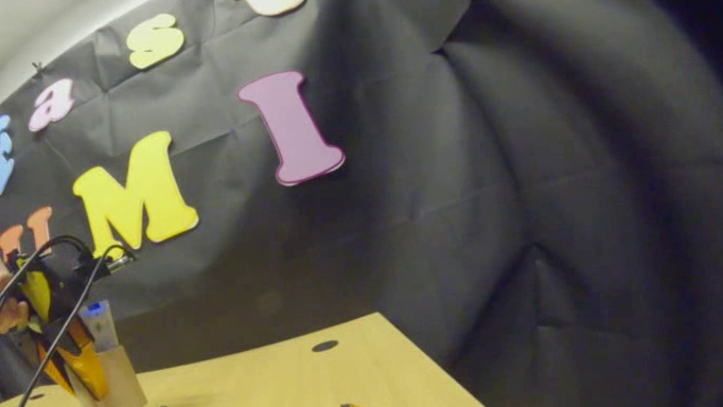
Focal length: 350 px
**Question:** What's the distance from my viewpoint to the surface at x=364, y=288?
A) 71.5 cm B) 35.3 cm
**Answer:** A

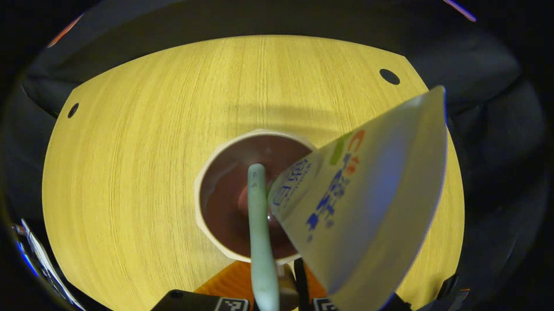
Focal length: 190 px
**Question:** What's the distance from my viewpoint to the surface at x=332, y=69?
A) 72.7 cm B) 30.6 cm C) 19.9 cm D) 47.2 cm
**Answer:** B

